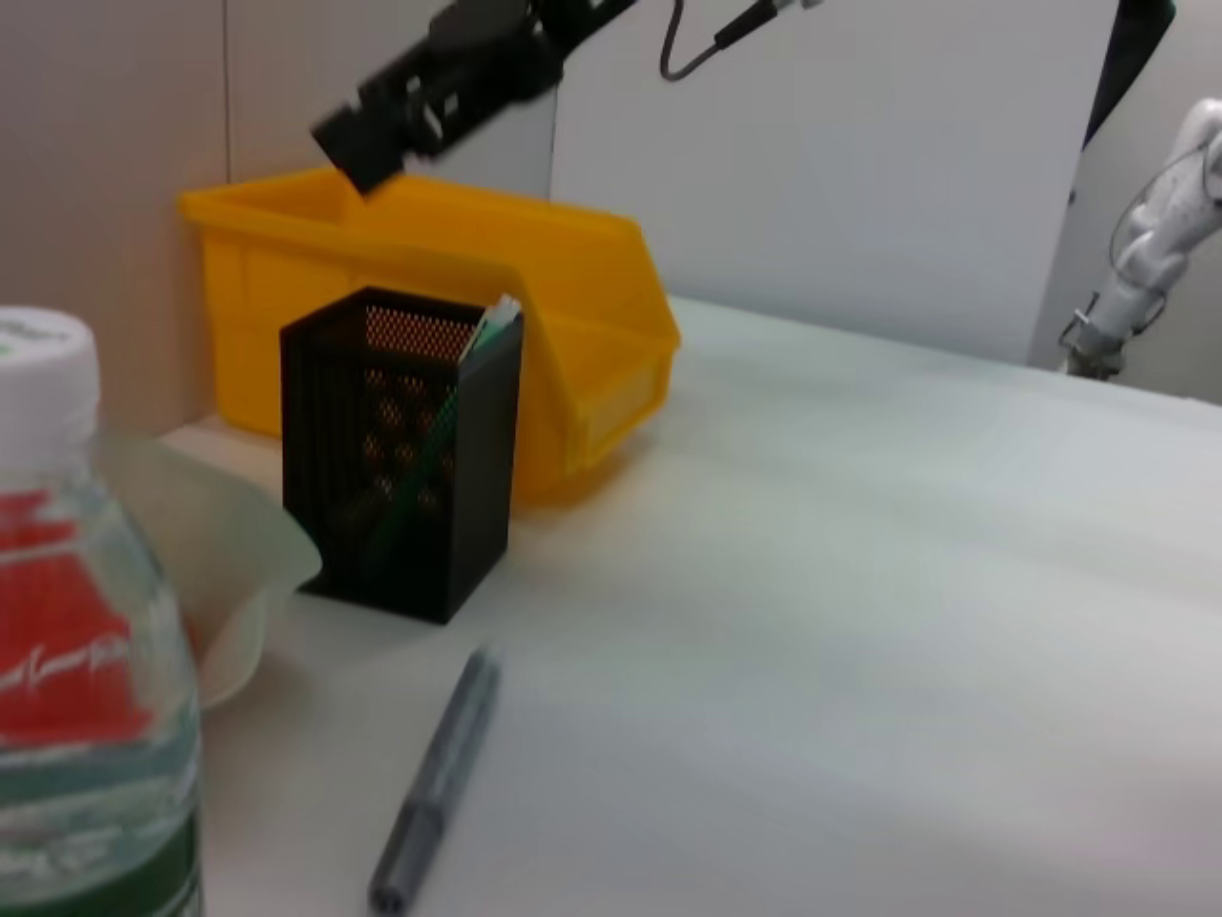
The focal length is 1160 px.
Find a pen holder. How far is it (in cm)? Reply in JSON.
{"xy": [401, 425], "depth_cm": 42.9}
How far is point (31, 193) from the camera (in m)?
0.490
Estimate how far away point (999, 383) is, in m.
0.820
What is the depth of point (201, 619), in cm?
40.8
